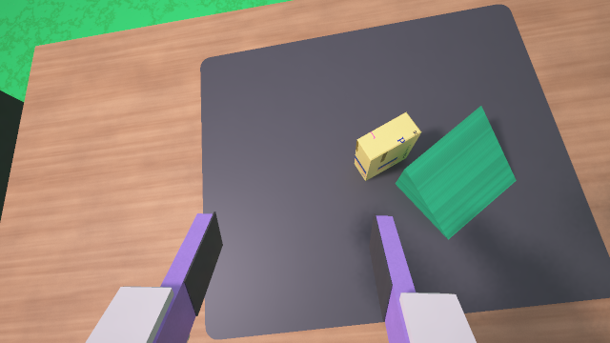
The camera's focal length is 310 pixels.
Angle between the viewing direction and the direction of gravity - 18°
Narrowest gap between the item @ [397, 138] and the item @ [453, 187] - 1 cm
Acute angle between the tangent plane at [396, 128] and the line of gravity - 90°
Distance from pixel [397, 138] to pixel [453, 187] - 6 cm
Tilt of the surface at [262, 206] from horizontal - 0°
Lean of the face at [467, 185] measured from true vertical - 54°
